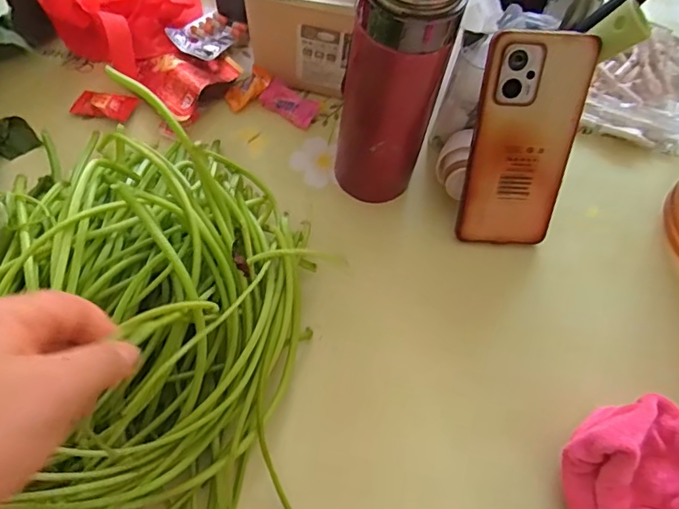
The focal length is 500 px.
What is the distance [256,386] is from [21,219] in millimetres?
187

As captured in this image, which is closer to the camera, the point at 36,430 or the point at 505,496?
the point at 36,430

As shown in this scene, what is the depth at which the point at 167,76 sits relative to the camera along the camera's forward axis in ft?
1.51

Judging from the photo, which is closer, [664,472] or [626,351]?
[664,472]

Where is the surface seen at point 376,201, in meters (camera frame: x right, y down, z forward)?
(0.032, -0.046, 0.437)

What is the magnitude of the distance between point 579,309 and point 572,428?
10.1 cm

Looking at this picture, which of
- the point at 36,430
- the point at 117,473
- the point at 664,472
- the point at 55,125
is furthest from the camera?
the point at 55,125

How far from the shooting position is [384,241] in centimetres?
42.7

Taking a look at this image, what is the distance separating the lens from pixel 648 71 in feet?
1.69

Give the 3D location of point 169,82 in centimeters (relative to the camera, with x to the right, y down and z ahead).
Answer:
(-15.4, -15.6, 45.7)

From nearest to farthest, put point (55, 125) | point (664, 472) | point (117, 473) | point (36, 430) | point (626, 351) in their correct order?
1. point (36, 430)
2. point (117, 473)
3. point (664, 472)
4. point (626, 351)
5. point (55, 125)

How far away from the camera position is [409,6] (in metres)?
0.28

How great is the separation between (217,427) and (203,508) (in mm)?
52

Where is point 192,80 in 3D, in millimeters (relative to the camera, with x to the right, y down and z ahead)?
(-133, -157, 456)

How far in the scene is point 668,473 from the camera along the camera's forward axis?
321 mm

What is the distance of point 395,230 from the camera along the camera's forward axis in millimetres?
434

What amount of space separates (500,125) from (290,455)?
282mm

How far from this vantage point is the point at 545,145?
0.38 metres

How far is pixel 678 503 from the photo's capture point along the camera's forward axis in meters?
0.31

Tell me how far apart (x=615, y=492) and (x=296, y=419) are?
0.21 metres

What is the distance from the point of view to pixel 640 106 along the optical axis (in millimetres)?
501

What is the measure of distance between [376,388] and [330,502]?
0.08 meters

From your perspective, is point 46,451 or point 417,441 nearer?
point 46,451
